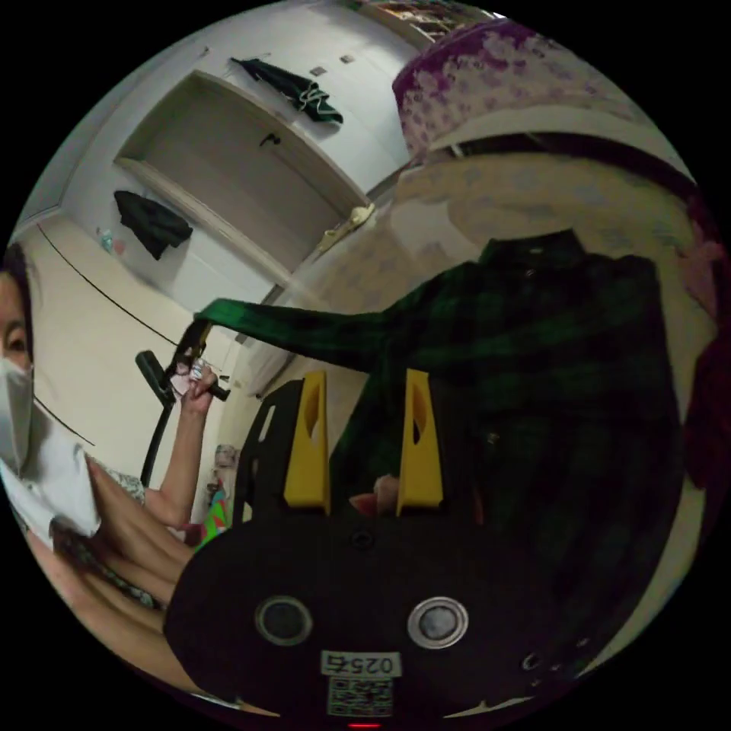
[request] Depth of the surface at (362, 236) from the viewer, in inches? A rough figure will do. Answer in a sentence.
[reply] The surface at (362, 236) appears at a camera distance of 42 inches.
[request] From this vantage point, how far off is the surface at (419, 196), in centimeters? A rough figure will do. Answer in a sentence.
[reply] The surface at (419, 196) is at a depth of 76 centimeters.
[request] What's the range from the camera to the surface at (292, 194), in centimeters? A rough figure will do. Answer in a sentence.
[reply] In camera coordinates, the surface at (292, 194) has a depth of 150 centimeters.
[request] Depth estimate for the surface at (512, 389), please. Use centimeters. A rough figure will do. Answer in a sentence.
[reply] Measured from the camera, the surface at (512, 389) is 26 centimeters away.
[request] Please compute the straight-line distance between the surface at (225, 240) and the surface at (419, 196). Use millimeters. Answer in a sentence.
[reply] The 3D distance between the surface at (225, 240) and the surface at (419, 196) comes to 1556 millimeters.
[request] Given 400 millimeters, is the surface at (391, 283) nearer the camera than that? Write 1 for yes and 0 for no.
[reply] 0
